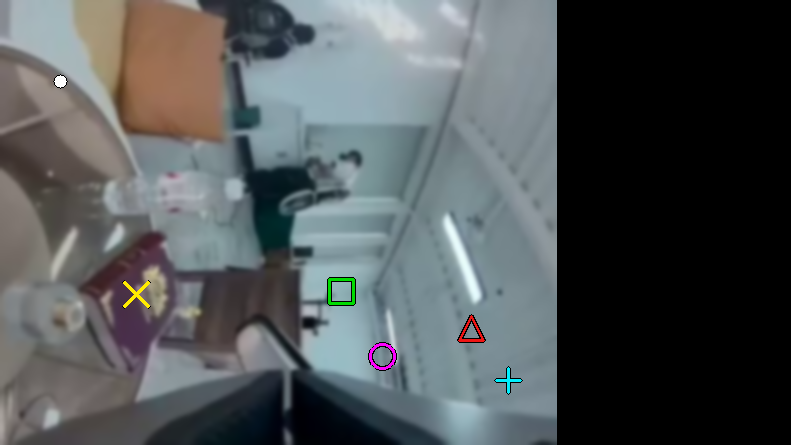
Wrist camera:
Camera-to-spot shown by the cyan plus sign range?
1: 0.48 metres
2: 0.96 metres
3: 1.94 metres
3

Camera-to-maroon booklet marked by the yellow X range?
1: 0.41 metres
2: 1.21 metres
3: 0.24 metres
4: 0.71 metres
1

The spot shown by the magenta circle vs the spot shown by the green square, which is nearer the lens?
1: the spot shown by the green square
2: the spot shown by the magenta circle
2

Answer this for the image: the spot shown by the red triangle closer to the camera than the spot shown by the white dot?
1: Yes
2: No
2

